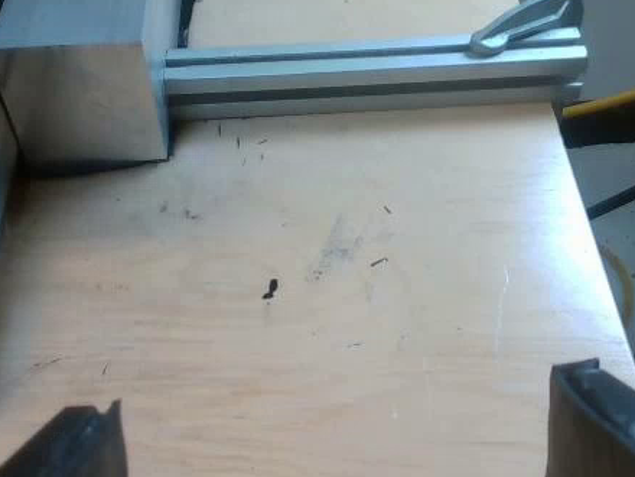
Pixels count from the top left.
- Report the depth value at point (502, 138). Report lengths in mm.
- 508 millimetres.
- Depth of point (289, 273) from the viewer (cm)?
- Depth: 44 centimetres.
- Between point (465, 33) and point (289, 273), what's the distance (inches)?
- I'd say 9 inches.
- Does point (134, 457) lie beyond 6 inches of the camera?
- yes
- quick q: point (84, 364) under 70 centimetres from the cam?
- yes
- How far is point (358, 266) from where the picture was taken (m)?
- 0.44 metres.
